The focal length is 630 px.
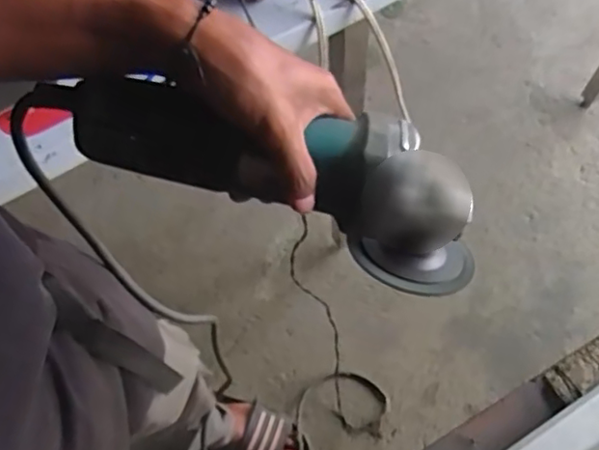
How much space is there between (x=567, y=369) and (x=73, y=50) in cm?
45.8

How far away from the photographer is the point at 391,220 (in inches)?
15.56

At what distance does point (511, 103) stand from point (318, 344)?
767 mm

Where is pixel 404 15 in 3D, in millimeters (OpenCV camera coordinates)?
(284, -565, 1691)

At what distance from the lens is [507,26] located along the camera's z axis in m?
1.63

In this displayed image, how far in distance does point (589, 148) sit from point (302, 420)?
3.009 ft

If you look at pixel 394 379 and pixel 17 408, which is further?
pixel 394 379

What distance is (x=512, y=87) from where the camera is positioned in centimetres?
155.7

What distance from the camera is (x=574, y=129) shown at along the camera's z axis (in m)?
1.50

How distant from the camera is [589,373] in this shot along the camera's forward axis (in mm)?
531

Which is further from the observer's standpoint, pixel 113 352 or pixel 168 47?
pixel 113 352

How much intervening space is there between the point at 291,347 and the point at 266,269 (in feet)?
0.59

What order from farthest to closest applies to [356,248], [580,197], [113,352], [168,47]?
1. [580,197]
2. [113,352]
3. [356,248]
4. [168,47]

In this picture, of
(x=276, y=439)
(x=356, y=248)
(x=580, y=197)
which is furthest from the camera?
(x=580, y=197)

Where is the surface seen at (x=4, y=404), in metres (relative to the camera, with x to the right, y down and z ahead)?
(-0.165, 0.100, 0.350)

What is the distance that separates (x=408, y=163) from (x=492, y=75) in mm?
1315

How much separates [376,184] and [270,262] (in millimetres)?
1034

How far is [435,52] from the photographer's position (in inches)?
64.41

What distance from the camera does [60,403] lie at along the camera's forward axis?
429 millimetres

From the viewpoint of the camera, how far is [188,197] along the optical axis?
4.719ft

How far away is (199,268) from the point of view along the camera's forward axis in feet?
4.59

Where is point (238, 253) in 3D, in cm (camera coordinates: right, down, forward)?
(-13.7, 6.4, 140.9)

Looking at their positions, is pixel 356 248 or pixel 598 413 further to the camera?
pixel 598 413
